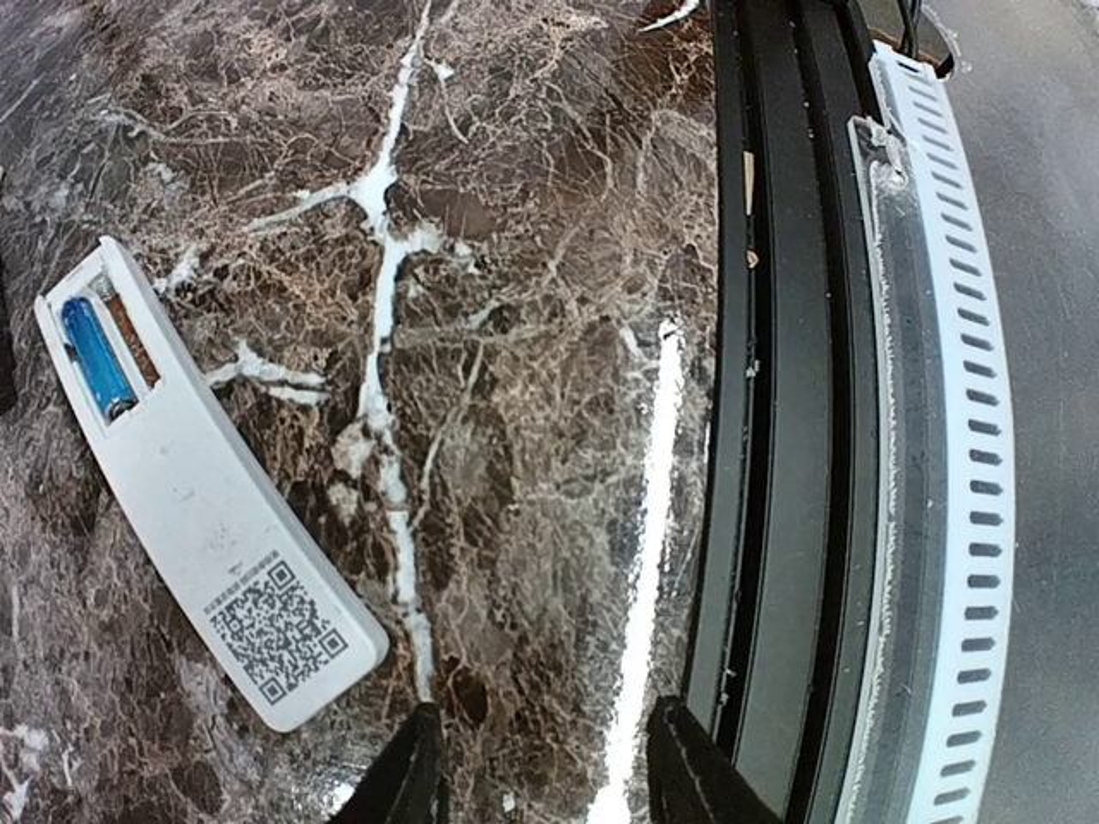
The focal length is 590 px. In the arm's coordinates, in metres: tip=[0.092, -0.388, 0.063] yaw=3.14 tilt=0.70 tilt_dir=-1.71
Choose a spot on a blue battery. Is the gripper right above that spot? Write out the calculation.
Blue battery: at (97, 359)
Going straight down, the gripper lands at: (526, 677)
Error right in the image ≈ -0.121 m
Error up in the image ≈ 0.080 m
Image right, in the arm's axes = (cos(yaw), sin(yaw)) = (cos(3.14), sin(3.14)) = (-1.000, 0.002)
Image up, in the arm's axes = (-sin(yaw), cos(yaw)) = (-0.002, -1.000)
Move = error right * image right + error up * image up = -0.121 * (-1.000, 0.002) + 0.080 * (-0.002, -1.000) = (0.121, -0.080) m
New position = tip + move = (0.092, -0.388) + (0.121, -0.080) = (0.213, -0.468) m
Length of the move = sqrt(0.121^2 + (-0.080)^2) = 0.145 m
Lined up (within 0.02 m)? 0.145 >= 0.02, so no
